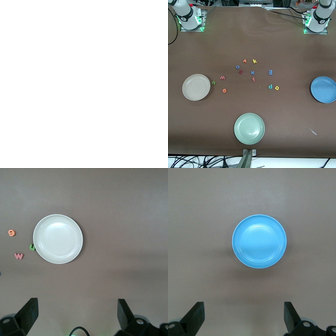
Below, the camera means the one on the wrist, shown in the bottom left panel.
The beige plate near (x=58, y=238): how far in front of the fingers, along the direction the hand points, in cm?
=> 40.7 centimetres
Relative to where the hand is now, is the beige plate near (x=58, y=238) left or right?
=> left
